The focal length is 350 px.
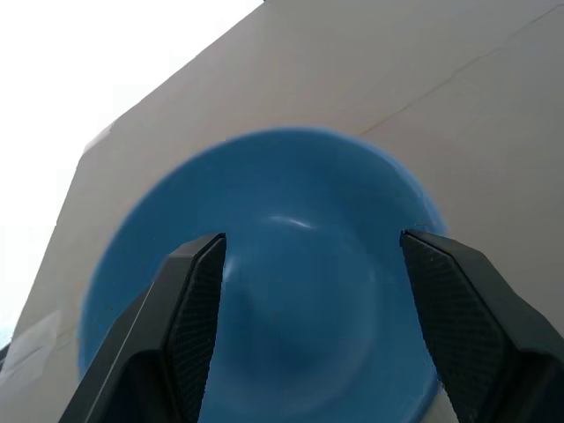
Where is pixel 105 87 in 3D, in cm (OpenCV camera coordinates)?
(-33.5, -23.9, 65.3)

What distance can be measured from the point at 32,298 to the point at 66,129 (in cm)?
40.1

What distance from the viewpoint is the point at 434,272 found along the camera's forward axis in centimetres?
8.3

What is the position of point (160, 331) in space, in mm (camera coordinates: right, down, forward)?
(-21, 21, 61)

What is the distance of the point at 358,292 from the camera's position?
0.16m

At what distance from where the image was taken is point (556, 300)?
0.13 m

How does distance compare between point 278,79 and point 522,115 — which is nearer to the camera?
point 522,115

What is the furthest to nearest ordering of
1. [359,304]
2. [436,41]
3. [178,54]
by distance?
[178,54] > [436,41] > [359,304]

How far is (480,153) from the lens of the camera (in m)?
0.19

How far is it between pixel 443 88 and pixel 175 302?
0.789 feet

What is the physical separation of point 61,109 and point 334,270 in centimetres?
70.9

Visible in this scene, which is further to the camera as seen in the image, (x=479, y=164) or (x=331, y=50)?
(x=331, y=50)

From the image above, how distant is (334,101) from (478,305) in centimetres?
25.9

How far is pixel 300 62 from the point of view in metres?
0.38

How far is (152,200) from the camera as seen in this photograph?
7.45 inches

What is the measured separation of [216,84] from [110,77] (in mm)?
289

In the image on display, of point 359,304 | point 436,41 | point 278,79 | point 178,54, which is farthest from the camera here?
point 178,54

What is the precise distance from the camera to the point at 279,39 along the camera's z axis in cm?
45.3

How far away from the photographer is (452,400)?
7.3cm

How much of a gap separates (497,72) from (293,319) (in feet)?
0.67

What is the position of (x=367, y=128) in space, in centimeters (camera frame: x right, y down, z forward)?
(6.2, -6.3, 25.5)

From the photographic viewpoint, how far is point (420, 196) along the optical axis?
0.14 m

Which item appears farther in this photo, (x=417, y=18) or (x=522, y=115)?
(x=417, y=18)
